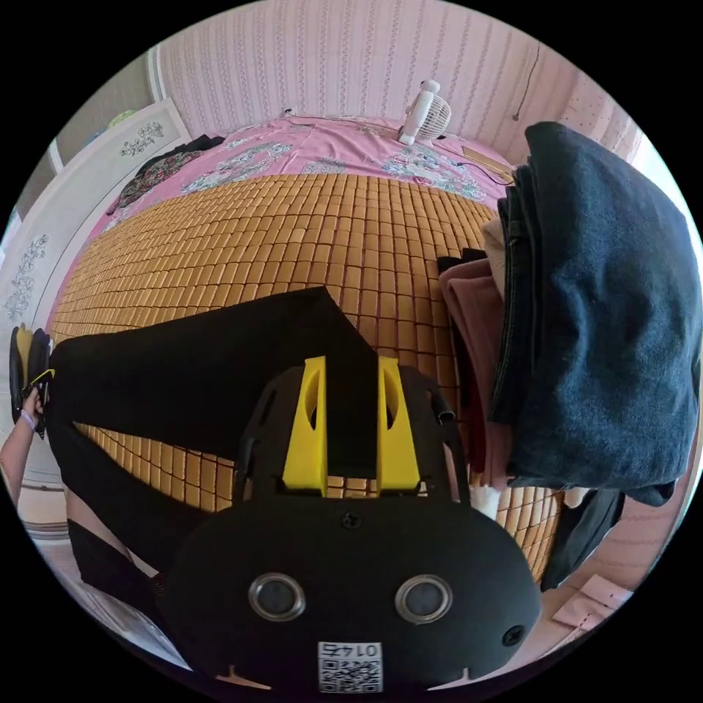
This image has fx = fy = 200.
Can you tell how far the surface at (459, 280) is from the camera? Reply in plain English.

Its depth is about 213 mm.

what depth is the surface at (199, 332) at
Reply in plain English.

Somewhere near 263 mm.

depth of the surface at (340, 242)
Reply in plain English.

Somewhere near 336 mm.

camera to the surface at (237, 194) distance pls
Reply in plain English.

The depth is 401 mm.

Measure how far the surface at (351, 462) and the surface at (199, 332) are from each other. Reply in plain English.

About 286 mm, straight-line.

